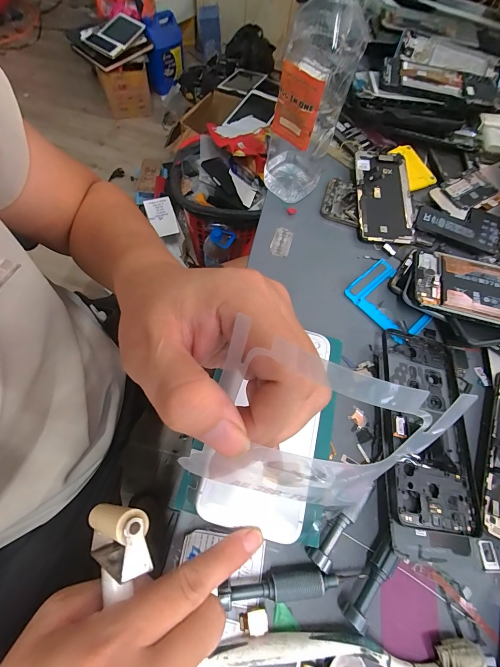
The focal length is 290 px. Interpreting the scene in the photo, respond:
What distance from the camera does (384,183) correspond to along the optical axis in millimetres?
353

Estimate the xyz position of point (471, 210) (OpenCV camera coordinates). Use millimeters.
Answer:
(270, -149, 352)

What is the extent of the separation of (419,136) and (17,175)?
474 millimetres

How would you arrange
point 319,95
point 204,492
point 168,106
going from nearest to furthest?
1. point 204,492
2. point 319,95
3. point 168,106

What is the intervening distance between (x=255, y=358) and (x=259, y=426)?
0.028m

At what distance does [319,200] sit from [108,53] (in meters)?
1.553

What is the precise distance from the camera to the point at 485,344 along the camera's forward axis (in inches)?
10.67

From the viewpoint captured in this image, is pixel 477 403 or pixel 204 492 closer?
pixel 204 492

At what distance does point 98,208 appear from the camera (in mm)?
286

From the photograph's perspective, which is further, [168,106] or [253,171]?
[168,106]

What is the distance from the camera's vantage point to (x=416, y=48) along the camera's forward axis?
43.1 cm

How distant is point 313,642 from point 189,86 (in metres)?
2.092

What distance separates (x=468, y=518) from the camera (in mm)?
227

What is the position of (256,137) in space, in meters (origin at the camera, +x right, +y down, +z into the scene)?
(0.019, -0.608, 0.897)

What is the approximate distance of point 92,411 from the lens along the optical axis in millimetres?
346

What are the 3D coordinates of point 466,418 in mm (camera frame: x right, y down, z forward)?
(200, 78, 267)

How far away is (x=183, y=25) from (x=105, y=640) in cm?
263.5

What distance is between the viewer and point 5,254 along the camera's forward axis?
20.0 centimetres

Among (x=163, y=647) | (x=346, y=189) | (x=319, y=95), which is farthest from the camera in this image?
(x=346, y=189)

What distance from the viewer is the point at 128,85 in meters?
1.365

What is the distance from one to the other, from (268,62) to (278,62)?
12.8 cm

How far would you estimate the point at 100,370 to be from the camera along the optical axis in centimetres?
37.1

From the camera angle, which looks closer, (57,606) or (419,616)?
(57,606)
